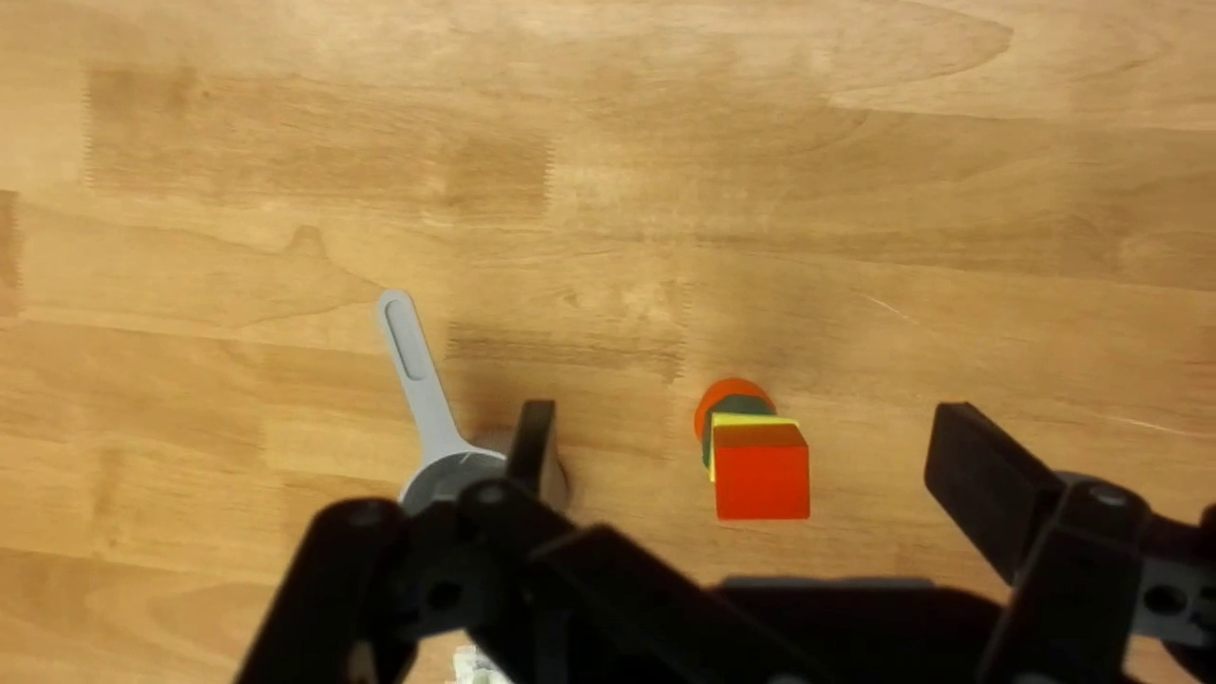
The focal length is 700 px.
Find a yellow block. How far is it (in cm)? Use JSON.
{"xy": [724, 419], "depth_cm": 28.1}
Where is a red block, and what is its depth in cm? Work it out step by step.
Location: (762, 454)
Edges: (715, 472), (808, 472)
Size in pixels = 808 - 715 = 93 px
True size ~ 3.2 cm
Depth = focal length * true size / size in pixels = 700 * 3.2 / 93 = 24.1 cm
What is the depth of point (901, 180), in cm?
35.9
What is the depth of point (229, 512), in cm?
43.4
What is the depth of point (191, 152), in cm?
39.9
